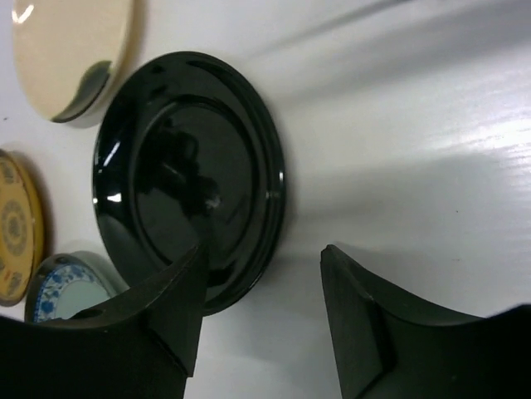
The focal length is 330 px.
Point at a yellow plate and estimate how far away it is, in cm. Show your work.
Location: (21, 214)
Opposite edges: (21, 165), (21, 298)
Size in the image = 298 - 165 = 133 px
Physical size: about 12.4 cm
Distance = focal length * physical size / size in the image = 330 * 12.4 / 133 = 30.8 cm
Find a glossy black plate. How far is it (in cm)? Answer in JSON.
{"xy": [188, 170], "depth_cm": 19.7}
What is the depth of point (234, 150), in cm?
17.9
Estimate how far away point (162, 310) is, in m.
0.082
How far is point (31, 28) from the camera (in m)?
0.278
